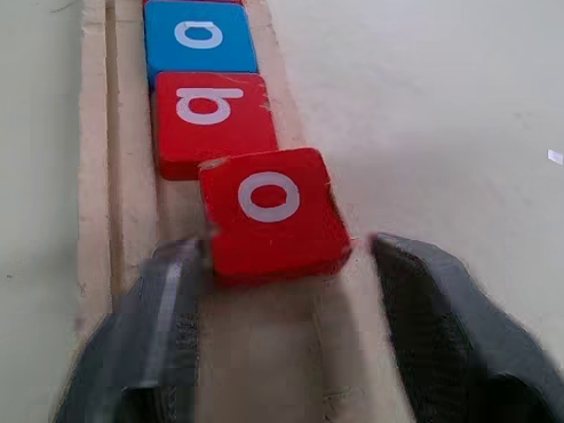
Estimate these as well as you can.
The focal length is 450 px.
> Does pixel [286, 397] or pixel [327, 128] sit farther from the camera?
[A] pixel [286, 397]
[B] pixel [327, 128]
[B] pixel [327, 128]
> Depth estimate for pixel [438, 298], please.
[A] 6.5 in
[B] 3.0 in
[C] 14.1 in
[B] 3.0 in
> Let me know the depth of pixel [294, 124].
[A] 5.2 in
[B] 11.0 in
[A] 5.2 in
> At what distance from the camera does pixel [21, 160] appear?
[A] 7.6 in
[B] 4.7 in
[B] 4.7 in
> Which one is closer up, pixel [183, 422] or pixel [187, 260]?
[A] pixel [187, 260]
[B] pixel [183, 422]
[B] pixel [183, 422]
